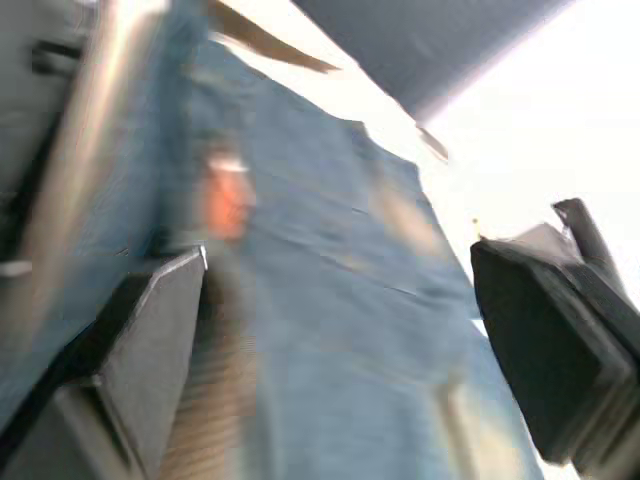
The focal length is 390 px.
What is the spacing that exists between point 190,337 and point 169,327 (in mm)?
15

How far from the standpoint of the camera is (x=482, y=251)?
0.309 feet

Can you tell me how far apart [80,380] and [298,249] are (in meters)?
0.227

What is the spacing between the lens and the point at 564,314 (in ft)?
0.211

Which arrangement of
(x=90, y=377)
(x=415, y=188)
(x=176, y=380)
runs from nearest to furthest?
(x=90, y=377) → (x=176, y=380) → (x=415, y=188)

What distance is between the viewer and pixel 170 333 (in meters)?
0.080

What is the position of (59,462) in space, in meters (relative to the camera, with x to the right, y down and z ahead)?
(-0.037, 0.032, 0.055)

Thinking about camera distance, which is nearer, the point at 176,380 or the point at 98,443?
the point at 98,443

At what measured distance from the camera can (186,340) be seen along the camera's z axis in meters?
0.090

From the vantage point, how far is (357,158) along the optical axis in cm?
49.7

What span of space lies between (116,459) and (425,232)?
1.695 feet

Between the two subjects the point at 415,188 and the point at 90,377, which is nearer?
the point at 90,377

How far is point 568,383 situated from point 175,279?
0.077 meters

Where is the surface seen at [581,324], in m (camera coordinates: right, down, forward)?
(0.043, 0.015, 0.063)

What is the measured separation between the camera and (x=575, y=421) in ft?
0.208

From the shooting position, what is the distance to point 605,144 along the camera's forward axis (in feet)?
2.949

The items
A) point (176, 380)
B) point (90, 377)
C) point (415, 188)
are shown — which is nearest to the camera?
point (90, 377)

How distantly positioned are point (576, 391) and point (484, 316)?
33 mm

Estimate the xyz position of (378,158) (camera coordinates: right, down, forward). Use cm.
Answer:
(8.4, -11.1, 55.8)

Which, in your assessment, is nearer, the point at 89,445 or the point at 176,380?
the point at 89,445

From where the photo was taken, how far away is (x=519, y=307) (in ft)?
0.253

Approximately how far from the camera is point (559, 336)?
0.214 feet
